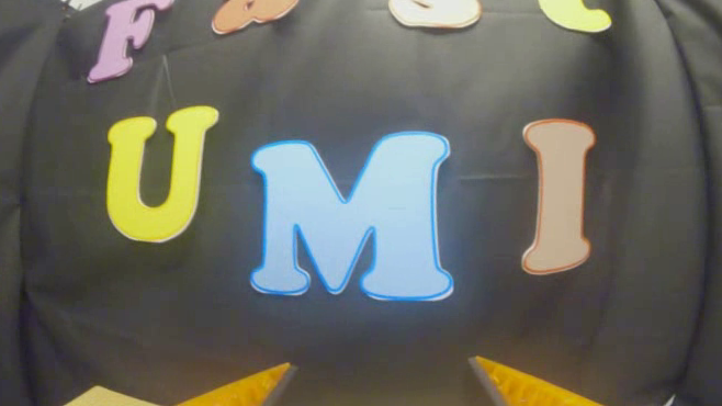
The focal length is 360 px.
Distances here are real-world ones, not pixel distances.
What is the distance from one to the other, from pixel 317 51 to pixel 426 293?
58.8 cm

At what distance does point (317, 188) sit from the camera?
62.0cm

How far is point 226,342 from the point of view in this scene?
621 millimetres

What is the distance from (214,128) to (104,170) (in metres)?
0.301

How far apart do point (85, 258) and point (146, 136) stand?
362 mm

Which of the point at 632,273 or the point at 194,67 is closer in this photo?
the point at 632,273

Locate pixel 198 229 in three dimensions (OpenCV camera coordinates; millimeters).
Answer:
(-318, 59, 635)

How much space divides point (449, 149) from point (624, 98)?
19.06 inches

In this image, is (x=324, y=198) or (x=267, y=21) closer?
(x=324, y=198)

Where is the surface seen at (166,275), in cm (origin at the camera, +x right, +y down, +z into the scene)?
(-40.1, 16.9, 63.3)

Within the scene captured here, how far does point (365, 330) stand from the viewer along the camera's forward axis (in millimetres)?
608

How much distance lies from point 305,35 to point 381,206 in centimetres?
46.1

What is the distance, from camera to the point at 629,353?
0.563 metres

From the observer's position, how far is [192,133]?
0.650 m

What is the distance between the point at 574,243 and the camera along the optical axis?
0.608 metres

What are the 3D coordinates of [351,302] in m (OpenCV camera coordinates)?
(-0.017, 0.201, 0.608)

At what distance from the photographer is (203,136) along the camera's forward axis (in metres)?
0.649

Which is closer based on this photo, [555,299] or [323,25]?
[555,299]

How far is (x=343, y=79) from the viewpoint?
0.664 m

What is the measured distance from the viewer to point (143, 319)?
0.630 meters

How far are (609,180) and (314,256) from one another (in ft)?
2.072
